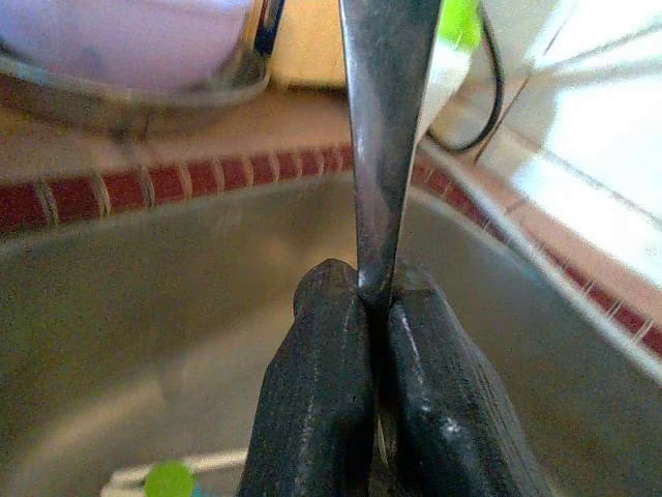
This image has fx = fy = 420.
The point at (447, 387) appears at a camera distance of 0.058 m.
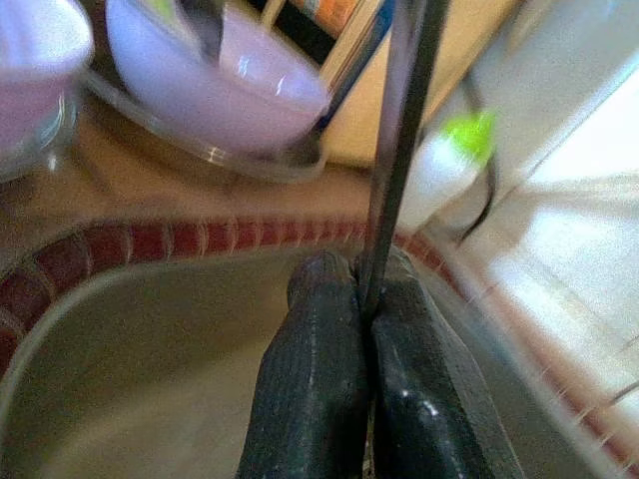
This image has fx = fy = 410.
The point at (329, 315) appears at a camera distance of 0.065 m.
